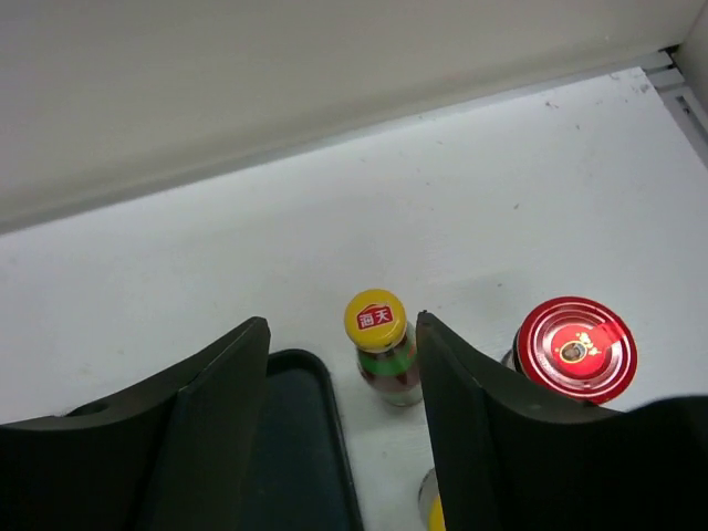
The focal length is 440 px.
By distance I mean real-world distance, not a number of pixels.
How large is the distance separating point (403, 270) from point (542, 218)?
15.0 centimetres

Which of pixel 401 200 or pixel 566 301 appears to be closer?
pixel 566 301

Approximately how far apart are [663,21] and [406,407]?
1.624 ft

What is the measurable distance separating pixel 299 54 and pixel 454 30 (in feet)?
0.525

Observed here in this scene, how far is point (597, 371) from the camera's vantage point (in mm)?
247

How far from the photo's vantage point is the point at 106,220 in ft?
1.777

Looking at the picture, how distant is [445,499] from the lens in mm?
105

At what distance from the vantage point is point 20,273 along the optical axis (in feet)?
1.747

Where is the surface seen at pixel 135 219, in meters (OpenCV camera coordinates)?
(-0.272, -0.062, 0.534)

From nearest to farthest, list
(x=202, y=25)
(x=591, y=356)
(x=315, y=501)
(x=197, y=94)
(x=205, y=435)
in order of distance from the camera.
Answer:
(x=205, y=435)
(x=591, y=356)
(x=315, y=501)
(x=202, y=25)
(x=197, y=94)

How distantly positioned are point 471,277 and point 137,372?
355mm

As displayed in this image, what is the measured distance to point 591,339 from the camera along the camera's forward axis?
0.254 m

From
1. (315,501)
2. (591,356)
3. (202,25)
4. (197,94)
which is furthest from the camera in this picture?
(197,94)

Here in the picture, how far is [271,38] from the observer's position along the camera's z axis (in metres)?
0.417

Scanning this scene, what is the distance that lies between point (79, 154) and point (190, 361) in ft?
1.738

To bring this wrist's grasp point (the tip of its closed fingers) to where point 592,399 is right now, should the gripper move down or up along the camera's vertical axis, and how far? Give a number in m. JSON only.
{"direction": "down", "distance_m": 0.054}

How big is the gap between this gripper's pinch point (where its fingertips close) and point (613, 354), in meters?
0.185

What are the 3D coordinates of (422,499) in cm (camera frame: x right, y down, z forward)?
(5.3, 18.6, 34.9)

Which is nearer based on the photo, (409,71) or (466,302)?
(466,302)

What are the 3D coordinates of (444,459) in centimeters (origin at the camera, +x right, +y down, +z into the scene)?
(2.2, 4.7, 10.7)

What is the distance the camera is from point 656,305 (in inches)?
15.09

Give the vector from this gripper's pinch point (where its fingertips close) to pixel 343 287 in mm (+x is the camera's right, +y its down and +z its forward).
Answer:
(-8, -1, 296)

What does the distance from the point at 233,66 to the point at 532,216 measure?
0.339 meters

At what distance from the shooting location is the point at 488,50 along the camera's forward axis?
469 mm

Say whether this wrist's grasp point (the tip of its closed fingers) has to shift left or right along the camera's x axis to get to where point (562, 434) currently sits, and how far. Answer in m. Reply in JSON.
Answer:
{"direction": "right", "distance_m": 0.026}

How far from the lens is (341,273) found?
452 mm
